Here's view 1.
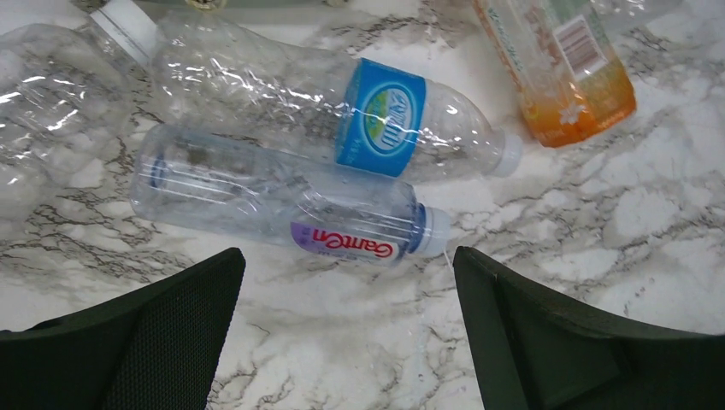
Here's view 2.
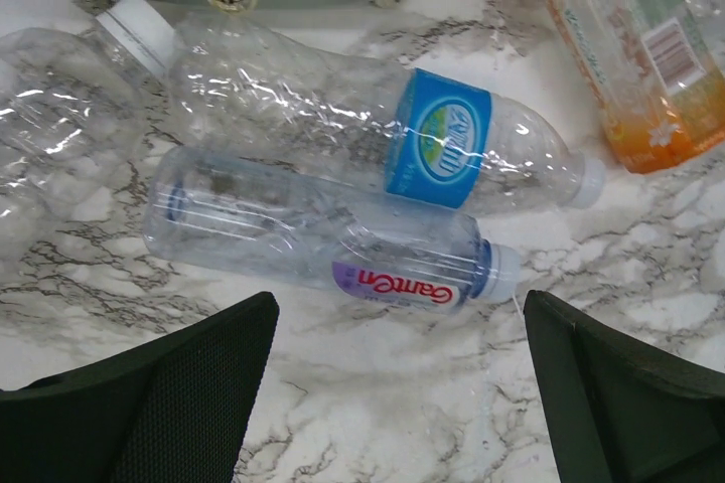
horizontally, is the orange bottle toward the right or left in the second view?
Right.
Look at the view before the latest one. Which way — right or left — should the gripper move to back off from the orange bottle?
Left.
